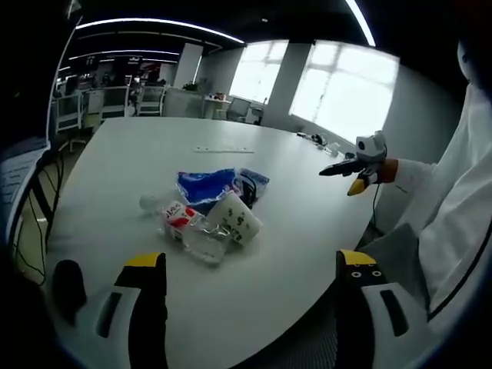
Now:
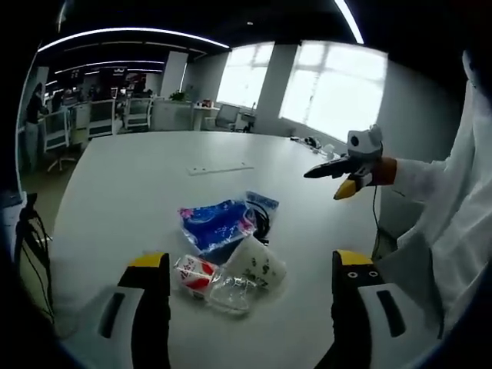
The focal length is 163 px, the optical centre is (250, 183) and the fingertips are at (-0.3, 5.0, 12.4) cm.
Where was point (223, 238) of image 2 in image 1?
[210, 197]
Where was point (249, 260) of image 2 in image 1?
[226, 211]
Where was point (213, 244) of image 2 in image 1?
[201, 199]
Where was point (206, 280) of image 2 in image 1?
[186, 219]
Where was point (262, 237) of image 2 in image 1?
[247, 203]
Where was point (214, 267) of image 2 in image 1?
[195, 212]
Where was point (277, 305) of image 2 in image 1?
[251, 260]
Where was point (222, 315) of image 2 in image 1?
[198, 261]
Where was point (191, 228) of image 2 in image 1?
[185, 184]
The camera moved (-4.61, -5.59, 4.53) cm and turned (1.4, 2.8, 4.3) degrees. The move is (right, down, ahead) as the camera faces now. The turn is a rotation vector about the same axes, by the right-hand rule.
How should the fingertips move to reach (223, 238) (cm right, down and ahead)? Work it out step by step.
Same point in image 1: (210, 197)
Lens distortion: too large to triangulate
Depth by eye: about 27.1 cm
Right of the camera: about -4.8 cm
Down from the camera: about 9.7 cm
From the fingertips = (right, down, depth) - fingertips = (-4.8, 9.7, 27.1) - (-0.3, 5.0, 12.4) = (-4.5, 4.7, 14.7) cm
If I closed now, would that point be between the fingertips? no
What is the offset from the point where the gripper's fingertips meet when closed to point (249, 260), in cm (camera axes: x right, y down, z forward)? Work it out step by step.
Same point in image 1: (226, 211)
Lens distortion: too large to triangulate
Depth by eye: about 21.1 cm
Right of the camera: about -0.2 cm
Down from the camera: about 11.0 cm
From the fingertips = (right, down, depth) - fingertips = (-0.2, 11.0, 21.1) - (-0.3, 5.0, 12.4) = (0.1, 6.0, 8.7) cm
If I closed now, would that point be between the fingertips? no
